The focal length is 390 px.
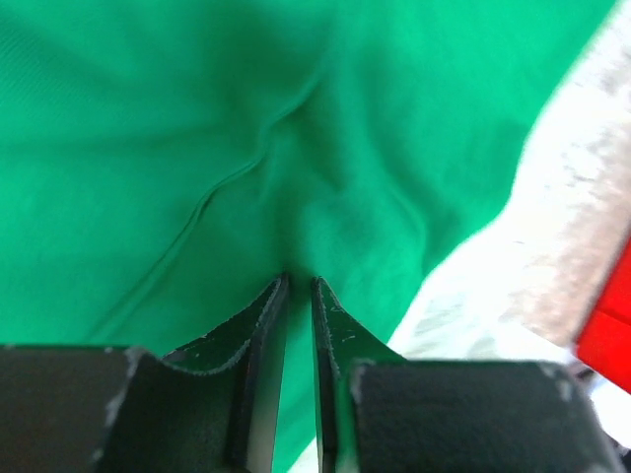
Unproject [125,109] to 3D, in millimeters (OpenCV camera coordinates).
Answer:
(-49, -33, 99)

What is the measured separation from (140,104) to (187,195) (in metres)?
0.028

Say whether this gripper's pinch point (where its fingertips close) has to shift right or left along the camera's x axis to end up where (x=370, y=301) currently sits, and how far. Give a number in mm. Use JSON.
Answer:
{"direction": "right", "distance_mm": 32}

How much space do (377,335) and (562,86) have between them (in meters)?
0.158

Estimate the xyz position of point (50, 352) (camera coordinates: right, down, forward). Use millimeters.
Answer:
(-23, 10, 34)

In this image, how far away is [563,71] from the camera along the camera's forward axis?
190 mm

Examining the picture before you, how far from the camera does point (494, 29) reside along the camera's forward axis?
157 millimetres

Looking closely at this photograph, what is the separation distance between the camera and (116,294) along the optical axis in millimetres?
115

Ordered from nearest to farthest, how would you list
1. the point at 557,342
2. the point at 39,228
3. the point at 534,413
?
the point at 534,413, the point at 39,228, the point at 557,342

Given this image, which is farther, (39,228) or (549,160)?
(549,160)

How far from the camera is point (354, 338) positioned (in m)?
0.086

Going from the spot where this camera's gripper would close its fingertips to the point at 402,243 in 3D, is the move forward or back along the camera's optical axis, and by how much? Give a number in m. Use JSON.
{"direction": "forward", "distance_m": 0.023}

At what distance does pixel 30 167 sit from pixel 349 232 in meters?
0.104

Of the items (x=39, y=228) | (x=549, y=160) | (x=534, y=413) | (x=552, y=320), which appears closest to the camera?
(x=534, y=413)

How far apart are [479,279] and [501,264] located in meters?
0.019

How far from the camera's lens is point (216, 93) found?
109 mm

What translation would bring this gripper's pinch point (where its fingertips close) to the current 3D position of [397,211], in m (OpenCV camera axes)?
(0.042, -0.030, 0.016)

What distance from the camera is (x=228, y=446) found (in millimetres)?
66

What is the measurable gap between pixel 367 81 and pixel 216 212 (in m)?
0.070

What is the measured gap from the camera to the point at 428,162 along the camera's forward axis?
164 millimetres

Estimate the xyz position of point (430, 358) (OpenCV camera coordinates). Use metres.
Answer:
(0.074, 0.076, 0.245)

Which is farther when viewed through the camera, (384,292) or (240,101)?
(384,292)

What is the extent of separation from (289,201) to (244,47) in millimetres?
50

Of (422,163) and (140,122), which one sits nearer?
(140,122)

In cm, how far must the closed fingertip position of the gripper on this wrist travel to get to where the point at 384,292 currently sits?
5.0

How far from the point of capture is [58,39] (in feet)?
0.284

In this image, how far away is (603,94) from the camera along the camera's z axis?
21.8 centimetres
